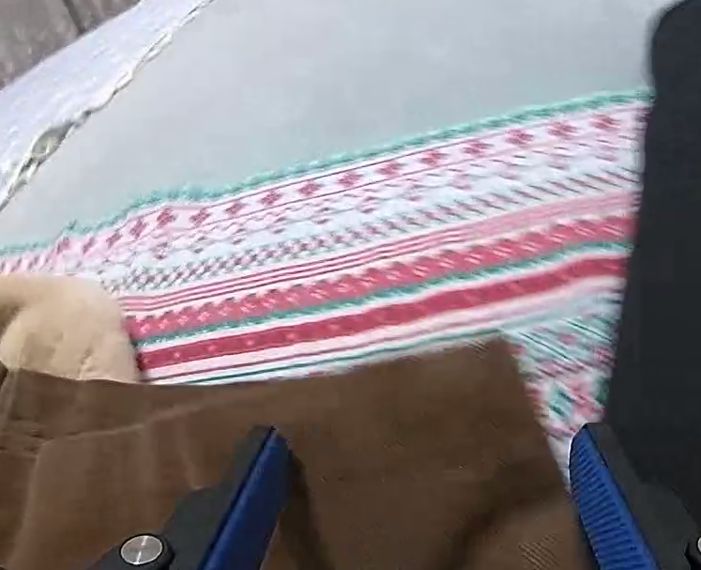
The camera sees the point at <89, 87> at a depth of 81 cm.
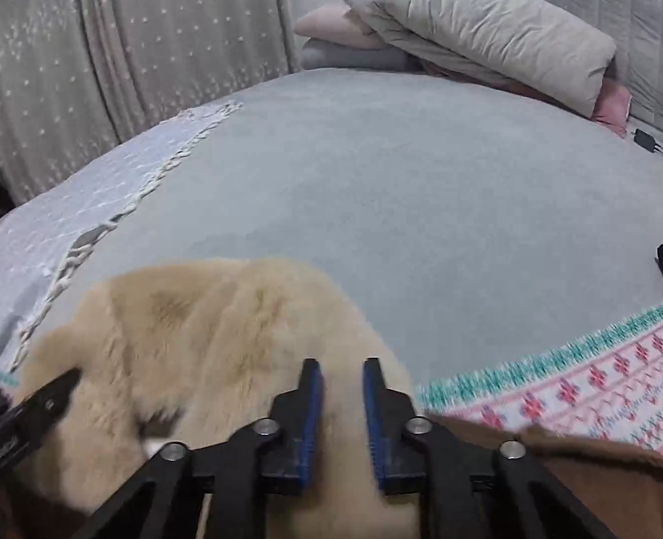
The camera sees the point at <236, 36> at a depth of 143 cm.
